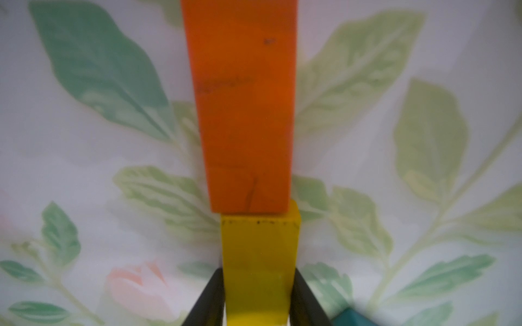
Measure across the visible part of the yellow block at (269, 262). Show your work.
Actual span ~ 3.0 cm
Edge pixels: (223, 262), (295, 262)
Apparent span = 295 - 223 = 72 px
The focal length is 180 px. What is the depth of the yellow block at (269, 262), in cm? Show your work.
Distance from the camera = focal length * actual span / apparent span = 180 * 3.0 / 72 = 7.5 cm
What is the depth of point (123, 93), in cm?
6.4
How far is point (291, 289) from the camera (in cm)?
8.0
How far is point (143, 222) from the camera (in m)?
0.085
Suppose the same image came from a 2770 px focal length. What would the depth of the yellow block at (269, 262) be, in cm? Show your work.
Distance from the camera = focal length * actual span / apparent span = 2770 * 3.0 / 72 = 115.4 cm
